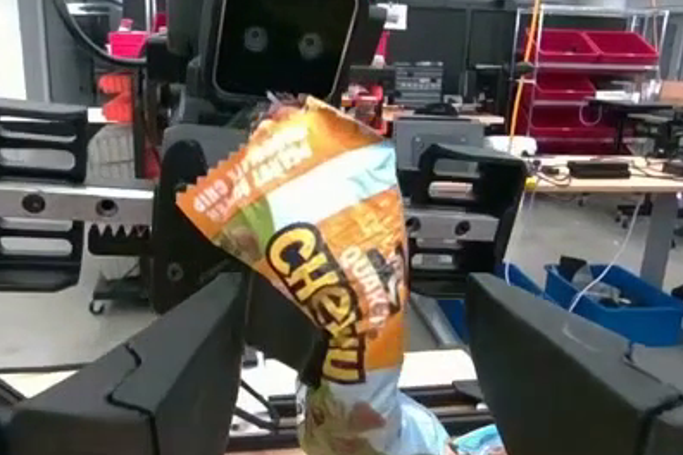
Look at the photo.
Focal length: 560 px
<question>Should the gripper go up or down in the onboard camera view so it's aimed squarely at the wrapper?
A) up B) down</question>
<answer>A</answer>
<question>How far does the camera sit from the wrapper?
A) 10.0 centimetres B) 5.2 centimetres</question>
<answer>A</answer>
